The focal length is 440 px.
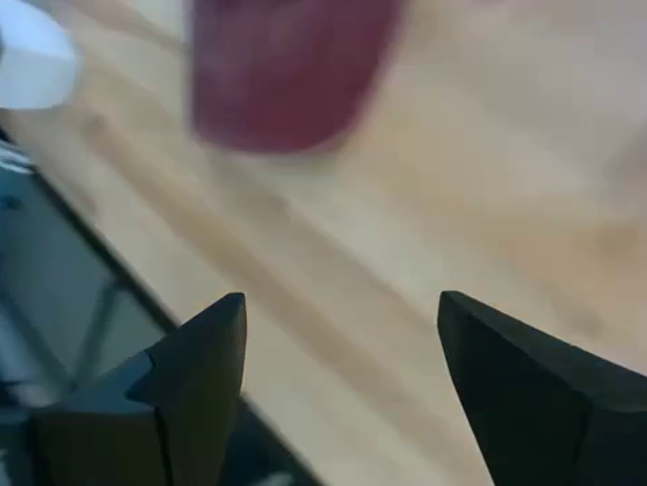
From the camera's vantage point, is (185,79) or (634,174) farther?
(185,79)

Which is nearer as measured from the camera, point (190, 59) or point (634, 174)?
point (634, 174)

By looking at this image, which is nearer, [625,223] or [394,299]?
[625,223]

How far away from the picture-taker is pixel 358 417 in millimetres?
264

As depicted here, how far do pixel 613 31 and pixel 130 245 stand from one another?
1.123ft

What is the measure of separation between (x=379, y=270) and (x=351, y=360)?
0.190 ft

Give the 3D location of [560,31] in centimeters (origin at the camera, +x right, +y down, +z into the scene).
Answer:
(10.1, -9.0, 19.0)

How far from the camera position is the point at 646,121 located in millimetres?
178

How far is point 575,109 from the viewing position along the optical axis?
7.47 inches

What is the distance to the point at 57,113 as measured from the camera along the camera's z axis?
398 millimetres

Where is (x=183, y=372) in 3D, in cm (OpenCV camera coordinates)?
(-2.1, 1.9, 6.5)

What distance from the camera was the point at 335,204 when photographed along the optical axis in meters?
0.256

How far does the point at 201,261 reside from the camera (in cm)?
31.9

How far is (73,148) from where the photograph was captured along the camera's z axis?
15.35 inches

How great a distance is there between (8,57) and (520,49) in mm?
347

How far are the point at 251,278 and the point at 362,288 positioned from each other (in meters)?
0.083

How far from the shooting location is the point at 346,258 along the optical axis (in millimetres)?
256
